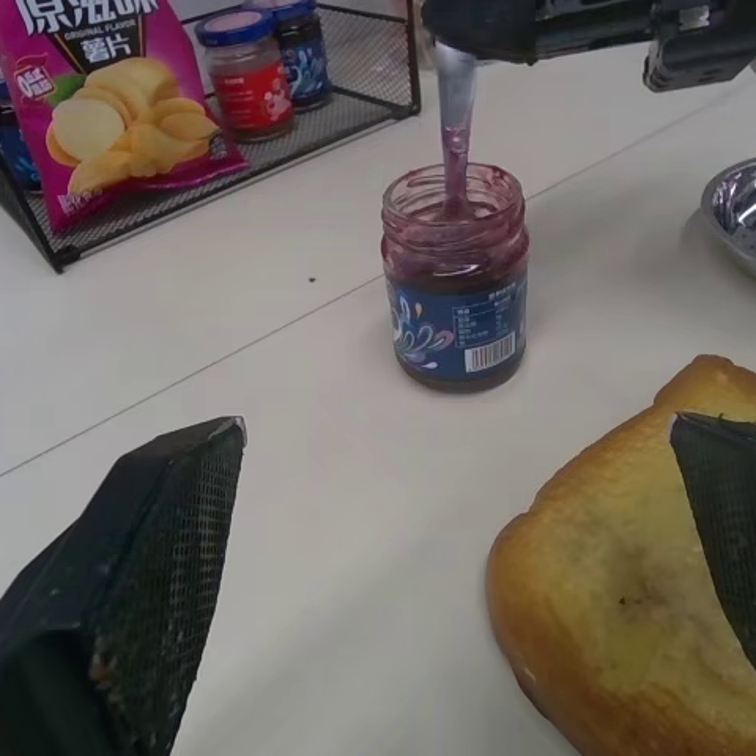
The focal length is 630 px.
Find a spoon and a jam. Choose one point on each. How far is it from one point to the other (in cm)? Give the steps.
Spoon: at (452, 117), depth: about 22.4 cm
Jam: at (452, 287), depth: about 22.8 cm
Offset in the image plane: about 6.1 cm
Depth offset = 22.8 - 22.4 = 0.4 cm
Distance = sqrt(offset in the image plane^2 + depth offset^2) = sqrt(6.1^2 + 0.4^2) = 6.1 cm
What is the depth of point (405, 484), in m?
0.24
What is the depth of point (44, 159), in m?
0.38
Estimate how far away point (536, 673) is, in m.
0.17
